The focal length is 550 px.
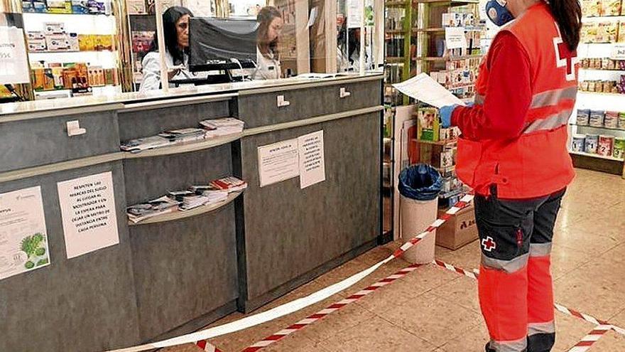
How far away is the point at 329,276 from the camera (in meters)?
3.73

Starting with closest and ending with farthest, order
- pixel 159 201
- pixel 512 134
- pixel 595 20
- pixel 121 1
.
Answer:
pixel 512 134, pixel 159 201, pixel 121 1, pixel 595 20

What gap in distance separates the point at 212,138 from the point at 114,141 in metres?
0.49

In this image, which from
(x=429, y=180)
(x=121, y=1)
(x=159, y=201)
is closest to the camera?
(x=159, y=201)

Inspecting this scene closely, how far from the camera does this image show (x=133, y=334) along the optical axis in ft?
8.75

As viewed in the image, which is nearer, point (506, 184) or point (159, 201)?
point (506, 184)

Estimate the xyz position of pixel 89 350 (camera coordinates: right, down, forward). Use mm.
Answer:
(-1013, 792, 2510)

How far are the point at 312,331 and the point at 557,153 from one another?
1574mm

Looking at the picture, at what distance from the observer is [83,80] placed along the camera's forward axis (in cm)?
516

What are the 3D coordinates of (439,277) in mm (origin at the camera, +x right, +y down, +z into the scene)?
(847, 675, 3666)

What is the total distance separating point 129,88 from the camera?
5148mm

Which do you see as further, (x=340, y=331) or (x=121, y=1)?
(x=121, y=1)

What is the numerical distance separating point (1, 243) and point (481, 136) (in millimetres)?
1946

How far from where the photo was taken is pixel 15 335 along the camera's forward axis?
224cm

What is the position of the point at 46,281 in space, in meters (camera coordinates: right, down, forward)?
(-1.11, 0.44, 2.30)

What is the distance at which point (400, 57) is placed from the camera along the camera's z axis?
4.28m

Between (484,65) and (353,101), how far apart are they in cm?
153

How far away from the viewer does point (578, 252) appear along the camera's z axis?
404cm

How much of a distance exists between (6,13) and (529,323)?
4.40 m

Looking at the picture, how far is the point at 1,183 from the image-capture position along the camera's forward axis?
211 centimetres

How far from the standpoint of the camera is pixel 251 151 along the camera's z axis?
10.0 feet

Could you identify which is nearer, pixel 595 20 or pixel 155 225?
pixel 155 225

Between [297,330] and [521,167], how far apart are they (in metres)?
1.52
